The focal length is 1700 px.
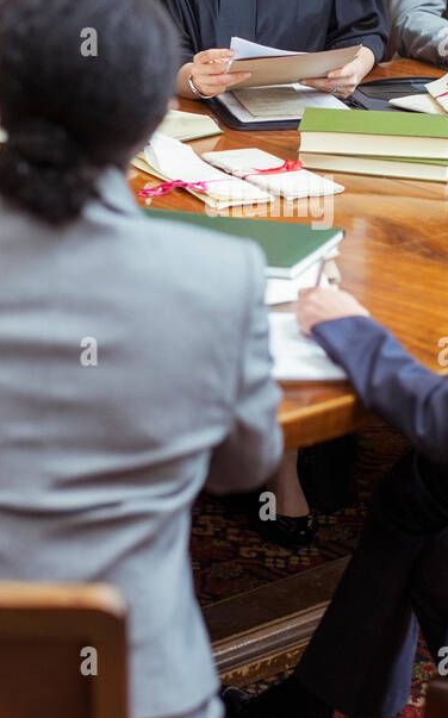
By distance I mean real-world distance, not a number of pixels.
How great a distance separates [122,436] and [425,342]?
68 centimetres

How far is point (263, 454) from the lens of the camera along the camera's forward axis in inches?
63.6

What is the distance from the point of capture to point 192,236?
4.92ft

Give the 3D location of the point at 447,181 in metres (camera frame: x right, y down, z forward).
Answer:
(0.35, -0.28, 2.64)

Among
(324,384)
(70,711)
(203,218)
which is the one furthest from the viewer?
(203,218)

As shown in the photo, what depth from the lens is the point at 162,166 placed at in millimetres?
2568

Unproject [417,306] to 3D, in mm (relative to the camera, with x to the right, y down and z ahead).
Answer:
(244, -66, 2147)

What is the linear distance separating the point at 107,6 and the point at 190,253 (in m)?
0.23

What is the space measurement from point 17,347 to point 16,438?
0.08 metres

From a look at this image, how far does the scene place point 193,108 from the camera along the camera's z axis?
9.79 ft

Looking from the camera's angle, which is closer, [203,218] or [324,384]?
[324,384]

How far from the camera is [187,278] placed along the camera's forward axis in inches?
57.4

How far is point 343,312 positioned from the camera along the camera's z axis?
6.45 ft

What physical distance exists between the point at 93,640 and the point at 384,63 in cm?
237

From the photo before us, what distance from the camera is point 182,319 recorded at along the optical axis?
1.45 metres

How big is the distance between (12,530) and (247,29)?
7.17ft

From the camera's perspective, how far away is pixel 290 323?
2.04 m

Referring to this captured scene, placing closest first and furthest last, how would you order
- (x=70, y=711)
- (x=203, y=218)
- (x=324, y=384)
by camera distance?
(x=70, y=711) → (x=324, y=384) → (x=203, y=218)

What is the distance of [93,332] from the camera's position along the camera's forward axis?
143 centimetres

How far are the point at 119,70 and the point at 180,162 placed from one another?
112 cm

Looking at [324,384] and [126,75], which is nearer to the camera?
[126,75]

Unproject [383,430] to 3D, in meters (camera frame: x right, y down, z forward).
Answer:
(0.33, 0.15, 3.51)
